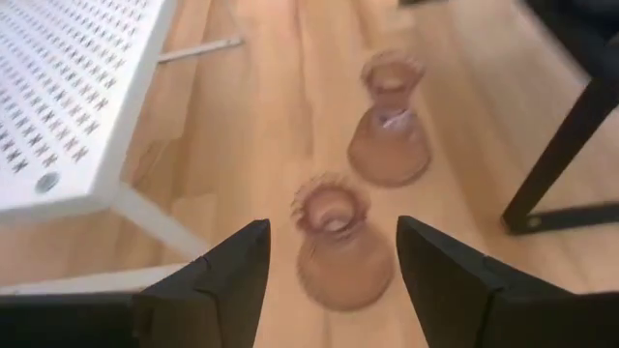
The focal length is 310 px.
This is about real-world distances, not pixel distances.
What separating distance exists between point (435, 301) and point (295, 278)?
15.8 centimetres

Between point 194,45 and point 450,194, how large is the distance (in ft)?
1.230

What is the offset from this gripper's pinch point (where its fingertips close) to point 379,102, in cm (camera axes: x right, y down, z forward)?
(3.6, -6.5, 9.0)

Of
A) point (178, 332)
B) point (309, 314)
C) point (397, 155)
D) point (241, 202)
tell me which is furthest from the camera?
point (241, 202)

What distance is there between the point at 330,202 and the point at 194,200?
171mm

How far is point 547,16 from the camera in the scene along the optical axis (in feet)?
0.441

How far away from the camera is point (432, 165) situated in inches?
10.07

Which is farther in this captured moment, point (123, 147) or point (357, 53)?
point (357, 53)

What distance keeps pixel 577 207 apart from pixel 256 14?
426mm

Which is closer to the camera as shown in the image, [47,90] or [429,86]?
[47,90]

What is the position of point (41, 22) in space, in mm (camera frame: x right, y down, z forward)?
(-195, -113, 228)

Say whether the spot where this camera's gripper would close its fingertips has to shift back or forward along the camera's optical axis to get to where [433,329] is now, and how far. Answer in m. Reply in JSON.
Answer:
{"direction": "back", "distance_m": 0.028}

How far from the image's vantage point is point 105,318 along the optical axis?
0.034 meters

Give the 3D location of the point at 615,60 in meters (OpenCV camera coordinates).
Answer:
(0.112, -0.042, 0.113)

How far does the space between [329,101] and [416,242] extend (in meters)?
0.247

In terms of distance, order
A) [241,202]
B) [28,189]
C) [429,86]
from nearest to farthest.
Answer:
1. [28,189]
2. [241,202]
3. [429,86]

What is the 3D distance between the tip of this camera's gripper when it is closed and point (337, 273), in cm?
12.2

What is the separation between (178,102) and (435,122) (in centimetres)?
28.2

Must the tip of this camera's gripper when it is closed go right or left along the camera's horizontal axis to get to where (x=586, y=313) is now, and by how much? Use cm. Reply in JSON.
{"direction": "right", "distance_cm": 2.8}

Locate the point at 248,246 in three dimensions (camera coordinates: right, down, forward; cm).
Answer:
(-1.4, 1.7, 7.7)

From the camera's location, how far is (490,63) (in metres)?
0.304

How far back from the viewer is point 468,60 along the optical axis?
31.2 cm

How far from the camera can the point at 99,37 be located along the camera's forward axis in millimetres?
193

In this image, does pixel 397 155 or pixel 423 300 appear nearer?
pixel 423 300

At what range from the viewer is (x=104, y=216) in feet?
0.962

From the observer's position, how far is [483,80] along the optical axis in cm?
29.5

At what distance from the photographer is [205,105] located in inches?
13.86
